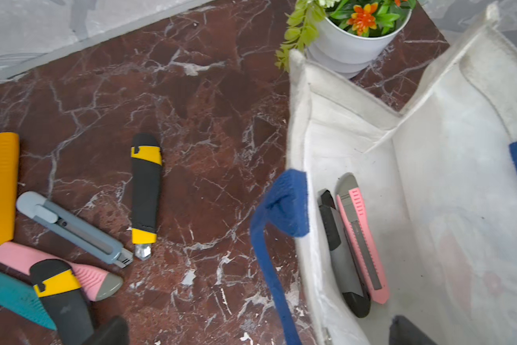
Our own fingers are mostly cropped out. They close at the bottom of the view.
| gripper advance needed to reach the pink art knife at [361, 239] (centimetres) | 22.5 |
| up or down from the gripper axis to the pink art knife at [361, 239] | down |
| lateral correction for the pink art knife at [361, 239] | right |
